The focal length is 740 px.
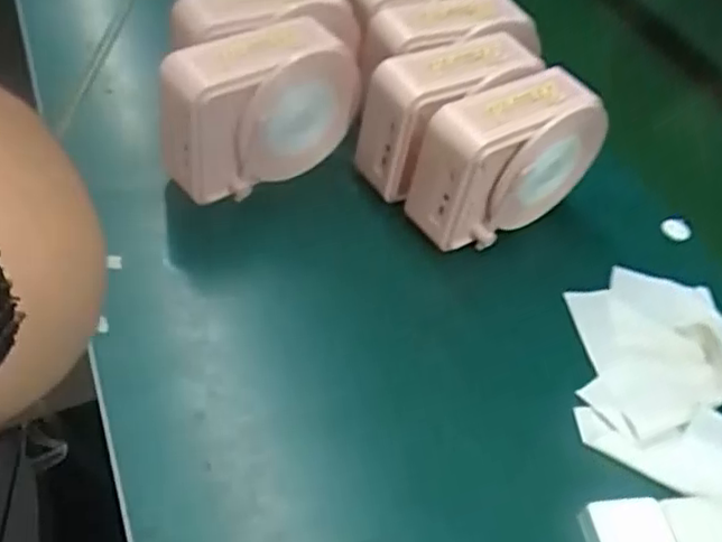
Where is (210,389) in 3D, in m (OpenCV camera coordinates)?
(-0.085, 0.066, 0.415)

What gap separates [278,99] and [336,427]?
0.213 m

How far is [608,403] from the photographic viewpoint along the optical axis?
442 mm

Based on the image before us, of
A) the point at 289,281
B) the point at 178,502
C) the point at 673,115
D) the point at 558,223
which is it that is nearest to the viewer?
the point at 178,502

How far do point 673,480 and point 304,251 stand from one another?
263mm

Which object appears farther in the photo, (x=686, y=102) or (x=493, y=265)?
(x=686, y=102)

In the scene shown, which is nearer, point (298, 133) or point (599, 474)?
point (599, 474)

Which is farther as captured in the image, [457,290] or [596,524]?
[457,290]

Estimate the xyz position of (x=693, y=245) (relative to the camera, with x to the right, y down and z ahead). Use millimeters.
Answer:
(244, -19, 543)

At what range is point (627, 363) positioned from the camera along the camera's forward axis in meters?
0.465

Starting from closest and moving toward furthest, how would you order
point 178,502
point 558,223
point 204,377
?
point 178,502, point 204,377, point 558,223

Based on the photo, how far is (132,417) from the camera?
1.304ft

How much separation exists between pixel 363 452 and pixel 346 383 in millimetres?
43

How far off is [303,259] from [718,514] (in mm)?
285

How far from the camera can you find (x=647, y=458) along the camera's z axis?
41.5 cm

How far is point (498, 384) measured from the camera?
431 mm

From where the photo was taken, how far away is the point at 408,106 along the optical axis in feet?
1.516

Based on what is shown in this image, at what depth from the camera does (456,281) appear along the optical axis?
49.0 cm

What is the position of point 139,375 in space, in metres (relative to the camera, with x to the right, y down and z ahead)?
(-0.124, 0.059, 0.414)

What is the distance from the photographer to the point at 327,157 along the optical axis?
1.775 ft

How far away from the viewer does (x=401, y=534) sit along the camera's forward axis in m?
0.368

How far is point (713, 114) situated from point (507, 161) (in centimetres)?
74.4

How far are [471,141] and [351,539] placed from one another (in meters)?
0.232
